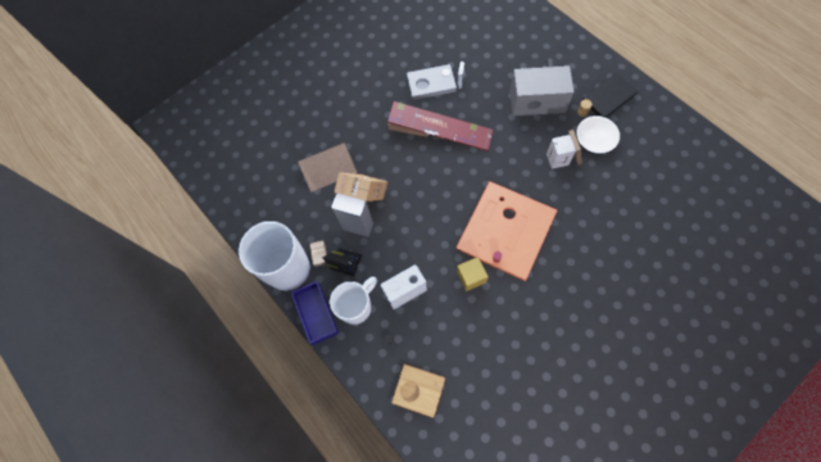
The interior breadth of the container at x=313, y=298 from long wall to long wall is 5.7 centimetres.
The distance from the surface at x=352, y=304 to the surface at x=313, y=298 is 9.1 centimetres.
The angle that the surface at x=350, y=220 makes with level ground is 90 deg.
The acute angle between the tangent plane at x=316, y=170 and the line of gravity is 64 deg.
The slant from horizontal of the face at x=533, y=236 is 0 deg.
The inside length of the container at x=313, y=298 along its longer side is 11.7 centimetres.
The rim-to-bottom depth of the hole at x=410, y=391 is 1.5 centimetres.
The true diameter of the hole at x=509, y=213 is 3.2 centimetres.
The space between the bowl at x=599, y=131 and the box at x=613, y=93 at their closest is 1.3 centimetres.
